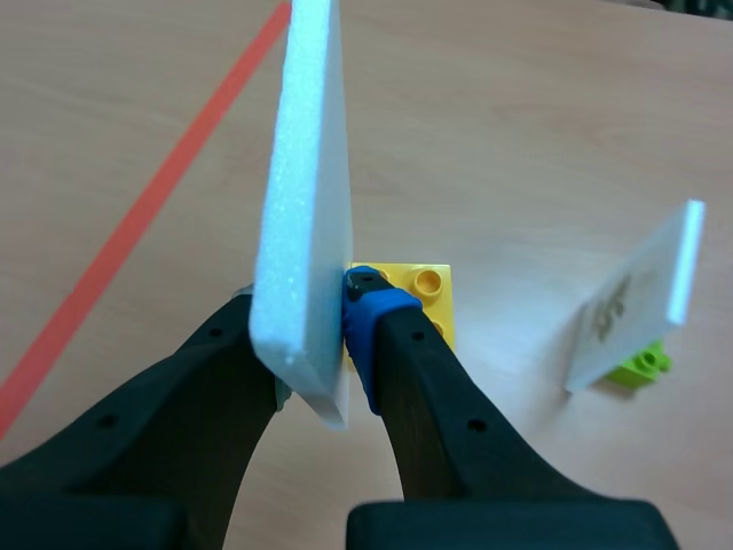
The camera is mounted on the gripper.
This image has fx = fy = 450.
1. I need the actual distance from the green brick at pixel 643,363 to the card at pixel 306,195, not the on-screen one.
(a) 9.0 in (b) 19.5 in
a
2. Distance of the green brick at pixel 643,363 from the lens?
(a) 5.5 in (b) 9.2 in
b
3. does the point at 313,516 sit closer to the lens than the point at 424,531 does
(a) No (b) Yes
a
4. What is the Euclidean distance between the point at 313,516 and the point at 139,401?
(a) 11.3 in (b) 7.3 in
b
